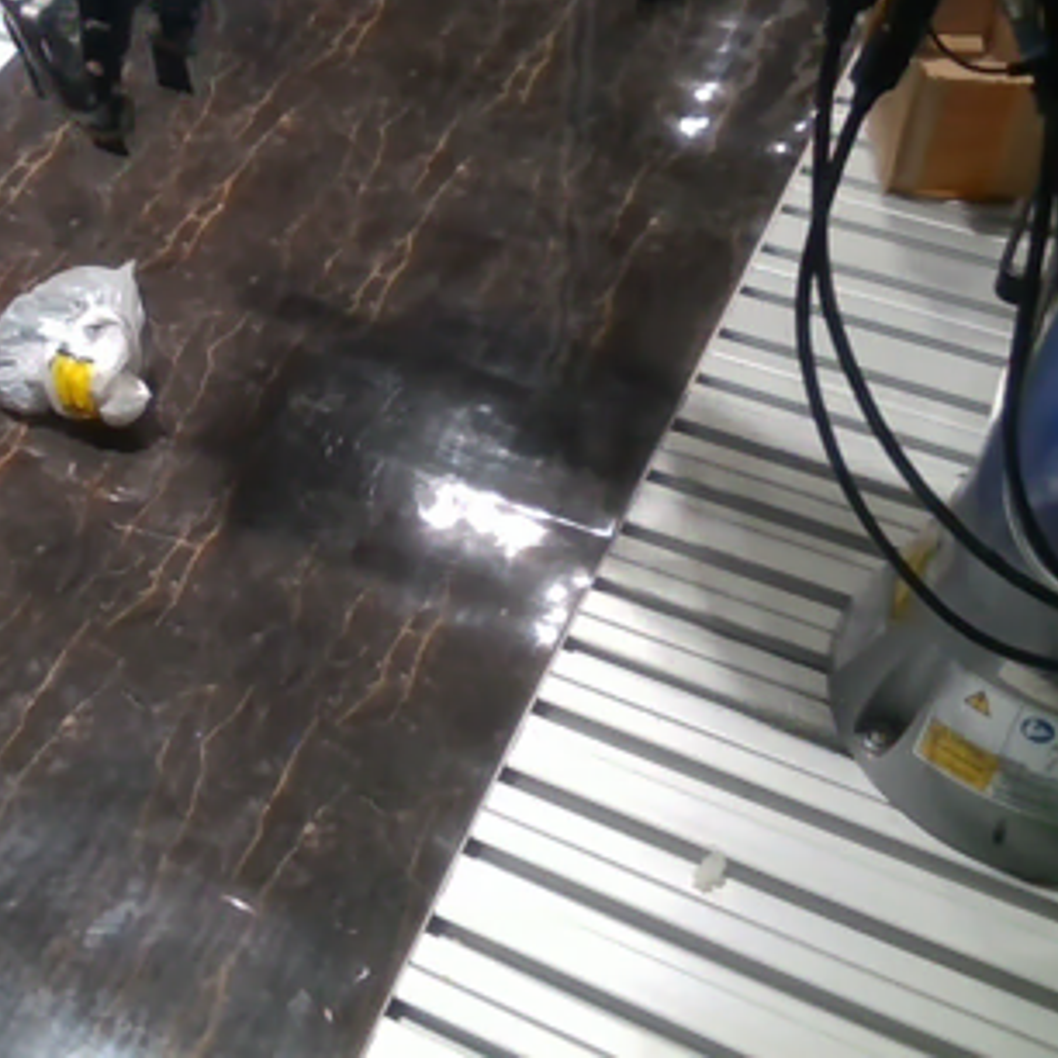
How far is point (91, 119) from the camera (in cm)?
78.6
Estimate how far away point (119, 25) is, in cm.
76.1
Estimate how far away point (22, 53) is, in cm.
74.5
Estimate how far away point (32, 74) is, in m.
0.758
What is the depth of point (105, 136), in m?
0.801
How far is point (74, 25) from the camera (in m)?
0.774
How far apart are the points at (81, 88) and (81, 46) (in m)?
0.022
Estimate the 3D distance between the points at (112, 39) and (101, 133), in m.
0.054
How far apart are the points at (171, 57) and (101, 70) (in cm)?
8.1
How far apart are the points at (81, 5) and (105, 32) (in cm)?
1.8
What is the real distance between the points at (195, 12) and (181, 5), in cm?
1.3
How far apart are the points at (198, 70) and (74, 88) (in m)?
0.104
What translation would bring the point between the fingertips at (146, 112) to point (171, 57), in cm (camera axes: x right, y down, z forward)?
1.2, -3.1, 0.9
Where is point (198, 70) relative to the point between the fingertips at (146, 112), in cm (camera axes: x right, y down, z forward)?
2.6, -2.4, 0.8
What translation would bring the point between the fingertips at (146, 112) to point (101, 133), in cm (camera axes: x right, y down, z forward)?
-1.8, 1.8, -3.6
